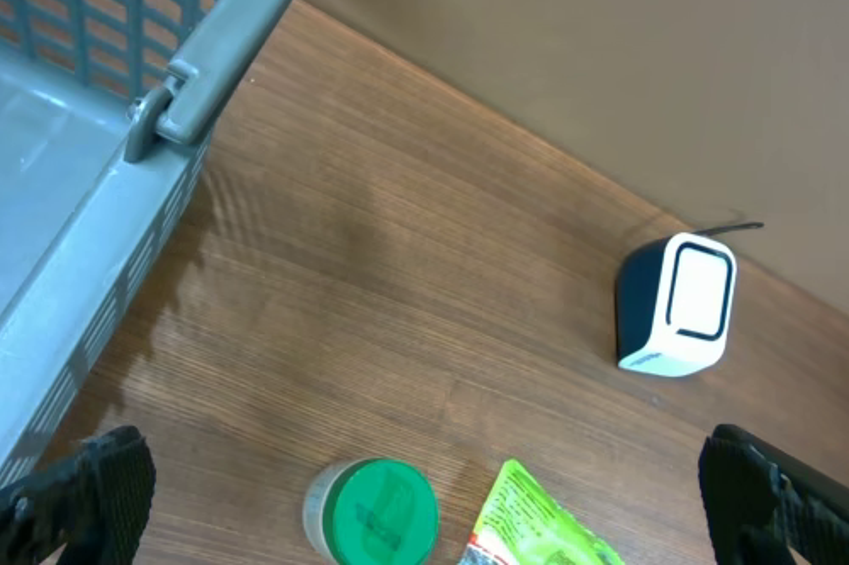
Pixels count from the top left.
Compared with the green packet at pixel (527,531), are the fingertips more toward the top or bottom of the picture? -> top
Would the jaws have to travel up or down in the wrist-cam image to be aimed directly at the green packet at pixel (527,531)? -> down
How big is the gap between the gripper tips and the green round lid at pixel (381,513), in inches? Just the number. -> 10.0
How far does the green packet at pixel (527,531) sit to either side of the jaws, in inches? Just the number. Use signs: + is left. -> -2.9
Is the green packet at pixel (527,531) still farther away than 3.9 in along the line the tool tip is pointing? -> yes
